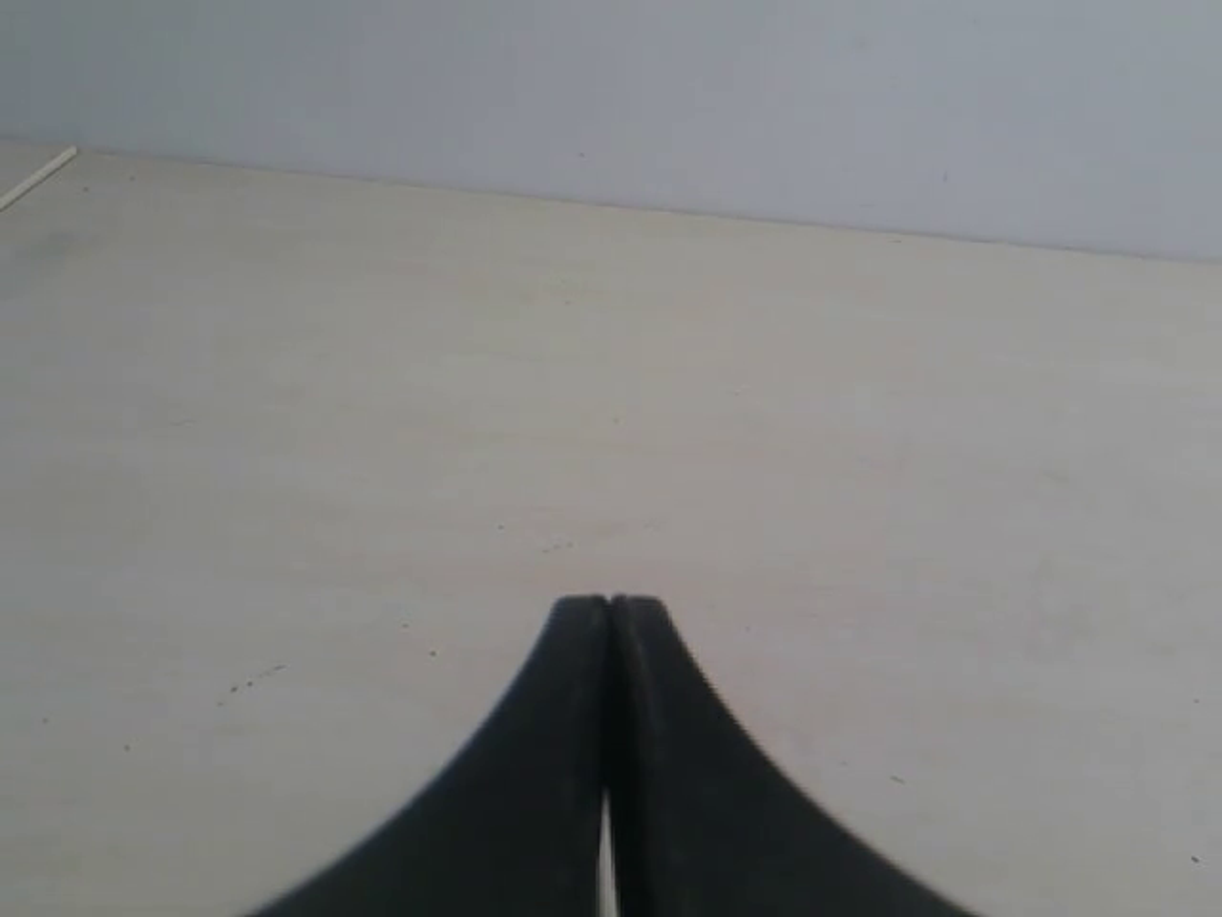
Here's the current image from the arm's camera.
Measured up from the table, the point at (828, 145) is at 6cm.
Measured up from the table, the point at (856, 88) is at 10cm.
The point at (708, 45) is 11cm above the table.
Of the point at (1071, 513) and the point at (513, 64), the point at (513, 64) is higher.
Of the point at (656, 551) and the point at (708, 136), the point at (656, 551) is lower.
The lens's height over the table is 26cm.
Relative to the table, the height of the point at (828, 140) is 6cm.
